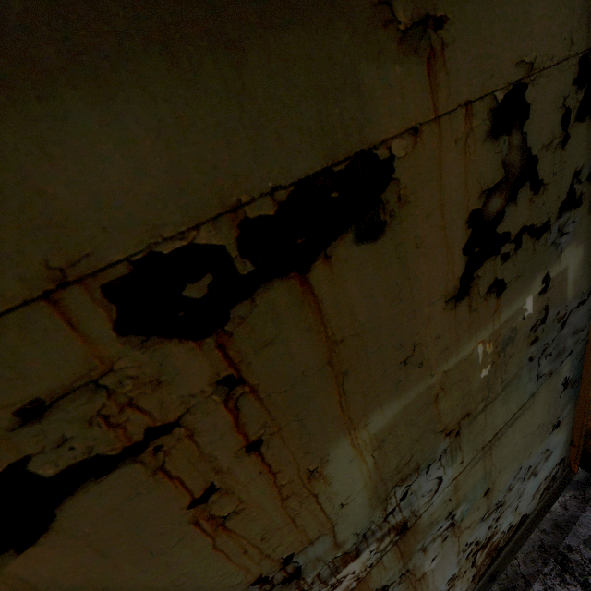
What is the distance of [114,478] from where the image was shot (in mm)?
637

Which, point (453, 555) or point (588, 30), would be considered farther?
point (453, 555)

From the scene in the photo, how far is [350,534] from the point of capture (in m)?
1.16

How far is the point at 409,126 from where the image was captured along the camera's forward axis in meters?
0.78

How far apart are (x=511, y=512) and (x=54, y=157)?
3.13 metres

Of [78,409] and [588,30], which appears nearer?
[78,409]

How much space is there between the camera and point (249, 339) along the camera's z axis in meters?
0.71

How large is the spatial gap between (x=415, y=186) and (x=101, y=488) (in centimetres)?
107

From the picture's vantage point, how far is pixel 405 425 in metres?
1.15

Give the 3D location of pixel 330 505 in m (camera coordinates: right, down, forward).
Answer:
(0.12, 0.74, 1.04)

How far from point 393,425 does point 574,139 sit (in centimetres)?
137

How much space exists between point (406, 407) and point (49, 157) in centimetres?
122

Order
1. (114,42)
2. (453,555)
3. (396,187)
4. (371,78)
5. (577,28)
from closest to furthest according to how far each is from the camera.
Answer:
(114,42) < (371,78) < (396,187) < (577,28) < (453,555)

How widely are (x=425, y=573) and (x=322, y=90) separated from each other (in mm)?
2333

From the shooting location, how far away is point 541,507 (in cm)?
247

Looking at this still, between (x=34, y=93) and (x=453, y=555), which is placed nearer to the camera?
(x=34, y=93)

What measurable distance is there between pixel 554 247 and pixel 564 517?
2457mm

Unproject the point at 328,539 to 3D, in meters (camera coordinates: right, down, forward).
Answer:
(0.12, 0.90, 1.09)

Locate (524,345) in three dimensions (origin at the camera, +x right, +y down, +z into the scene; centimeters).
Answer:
(116, 26, 150)

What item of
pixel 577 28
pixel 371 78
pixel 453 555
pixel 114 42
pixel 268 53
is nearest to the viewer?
pixel 114 42

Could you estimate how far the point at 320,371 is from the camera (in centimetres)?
85

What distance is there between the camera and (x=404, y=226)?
0.86 m

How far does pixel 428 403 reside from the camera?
1.19 metres
